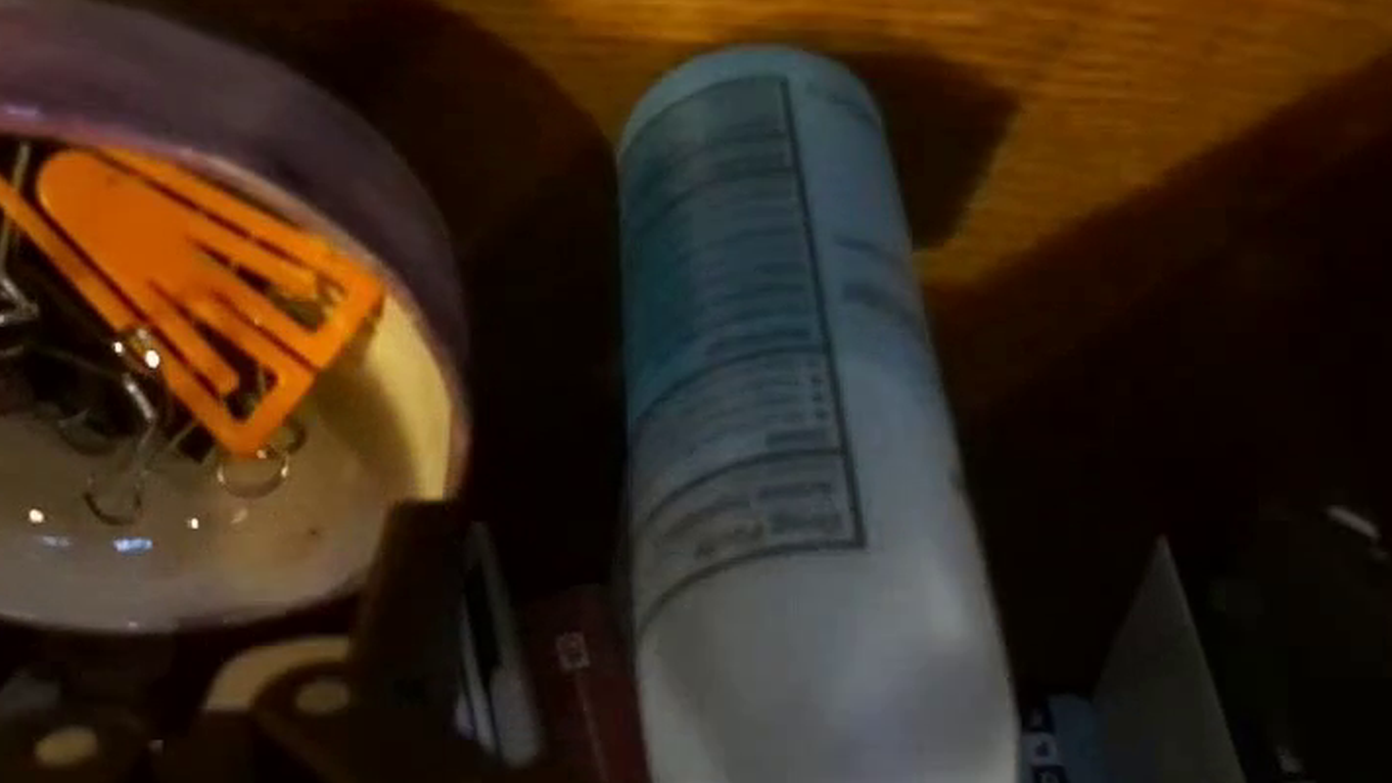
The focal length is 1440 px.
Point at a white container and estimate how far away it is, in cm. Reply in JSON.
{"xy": [825, 680], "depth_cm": 14.3}
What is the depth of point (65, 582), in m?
0.231
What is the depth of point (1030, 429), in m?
0.277
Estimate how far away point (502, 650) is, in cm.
28.1
